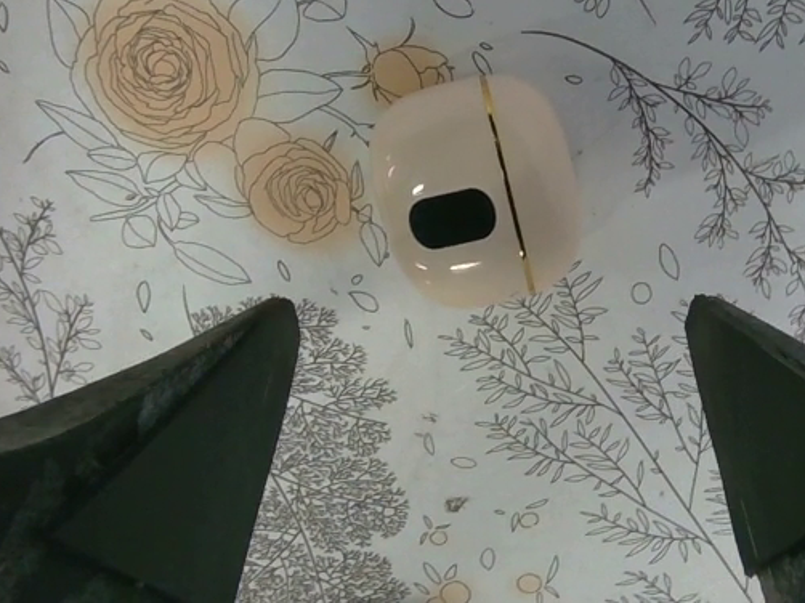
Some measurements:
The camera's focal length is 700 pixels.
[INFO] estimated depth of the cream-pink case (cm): 14.9
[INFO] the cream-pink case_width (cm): 4.4
